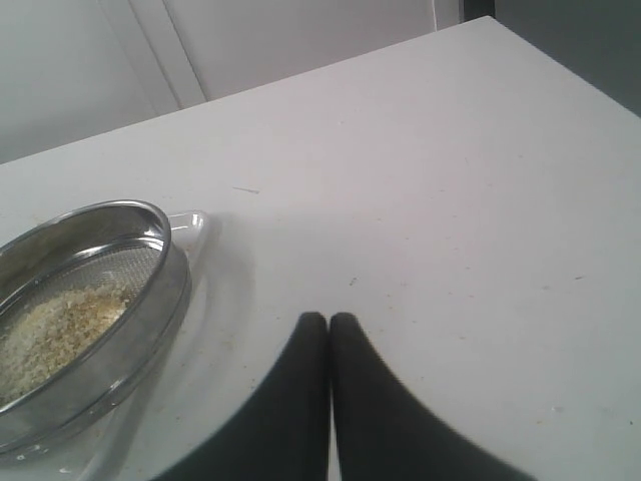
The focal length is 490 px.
i need the depth for the point at x=472, y=401
I'd say 10 inches.
How far is the point at x=321, y=349 from me, looking through this camera?
It's about 4 inches away.
what is distance of the point at x=334, y=245 to the camera
About 16 inches.
Where along the depth axis is the point at x=95, y=360, counting from the camera?
Maybe 11 inches.
I want to know how far the point at x=244, y=394 is from the camera.
12 inches or so.
Find the real distance, not the image one, between the point at x=334, y=245 and the point at x=321, y=349.
12 inches
